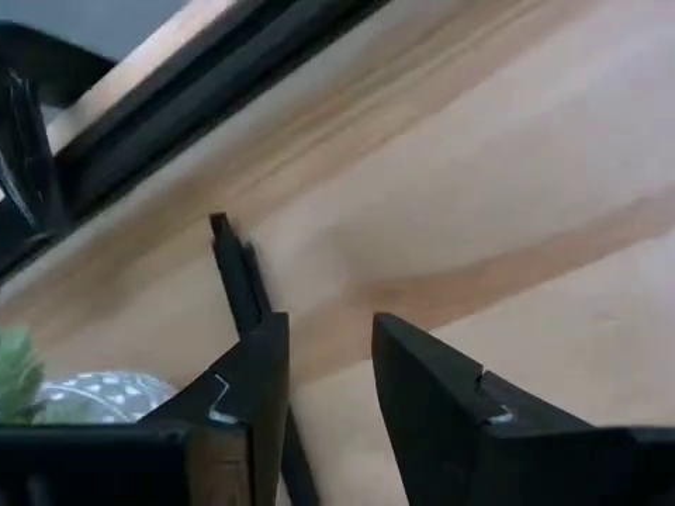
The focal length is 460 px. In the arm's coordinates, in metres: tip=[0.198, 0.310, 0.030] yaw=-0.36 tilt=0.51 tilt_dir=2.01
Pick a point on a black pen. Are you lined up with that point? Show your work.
Black pen: at (242, 274)
Going straight down, the gripper lands at: (378, 314)
Offset right in the image ≈ -0.048 m
Offset up in the image ≈ 0.012 m
Image right, in the arm's axes = (cos(yaw), sin(yaw)) = (cos(-0.36), sin(-0.36)) = (0.936, -0.352)
Image up, in the arm's axes = (-sin(yaw), cos(yaw)) = (0.352, 0.936)
Move = offset right × image right + offset up × image up = -0.048 × (0.936, -0.352) + 0.012 × (0.352, 0.936) = (-0.041, 0.028) m
Target = tip + move = (0.198, 0.310) + (-0.041, 0.028) = (0.157, 0.338) m
Length of the move = √((-0.041)² + 0.028²) = 0.050 m
Lined up (within 0.02 m)? 0.050 ≥ 0.02, so no
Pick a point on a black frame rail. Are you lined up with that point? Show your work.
Black frame rail: at (196, 85)
Going straight down, the gripper lands at: (378, 314)
Offset right in the image ≈ -0.061 m
Offset up in the image ≈ 0.079 m
Image right, in the arm's axes = (cos(yaw), sin(yaw)) = (cos(-0.36), sin(-0.36)) = (0.936, -0.352)
Image up, in the arm's axes = (-sin(yaw), cos(yaw)) = (0.352, 0.936)
Move = offset right × image right + offset up × image up = -0.061 × (0.936, -0.352) + 0.079 × (0.352, 0.936) = (-0.029, 0.095) m
Target = tip + move = (0.198, 0.310) + (-0.029, 0.095) = (0.169, 0.405) m
Length of the move = √((-0.029)² + 0.095²) = 0.099 m
Lined up (within 0.02 m)? 0.099 ≥ 0.02, so no
